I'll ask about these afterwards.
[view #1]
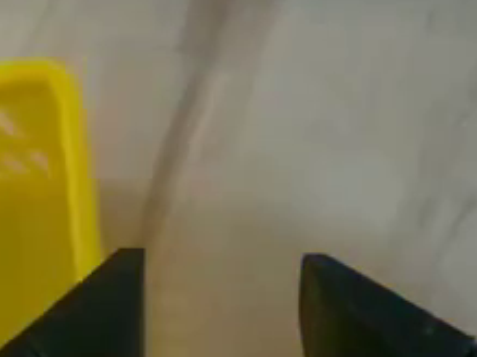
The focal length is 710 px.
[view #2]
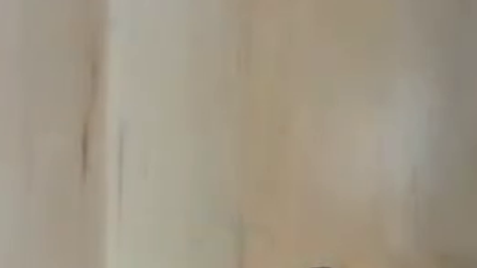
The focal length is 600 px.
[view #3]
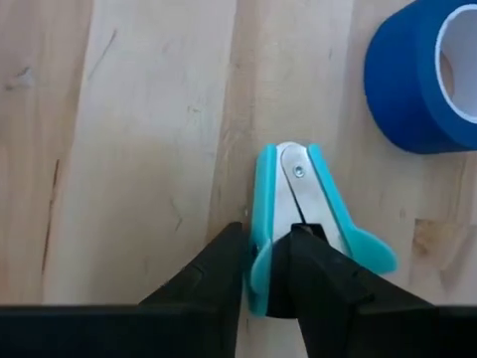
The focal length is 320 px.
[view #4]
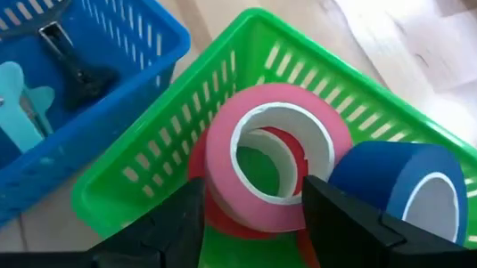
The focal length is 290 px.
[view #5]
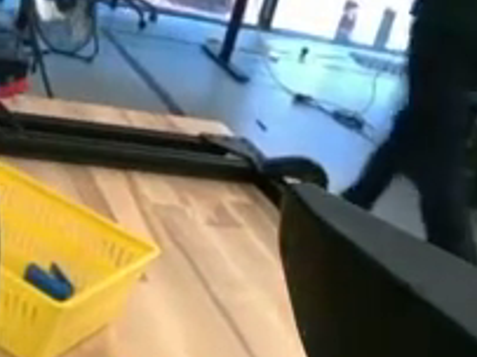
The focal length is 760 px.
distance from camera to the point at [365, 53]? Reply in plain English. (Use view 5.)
Around 506 centimeters.
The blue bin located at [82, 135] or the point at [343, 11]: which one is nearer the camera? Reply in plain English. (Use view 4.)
Pretty sure it's the blue bin located at [82, 135].
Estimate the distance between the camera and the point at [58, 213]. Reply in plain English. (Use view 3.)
10 centimeters or so.
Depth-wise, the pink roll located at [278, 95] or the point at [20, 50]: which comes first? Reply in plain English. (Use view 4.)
It looks like the pink roll located at [278, 95] is nearer.
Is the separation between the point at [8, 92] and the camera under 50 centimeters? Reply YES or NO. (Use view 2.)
YES
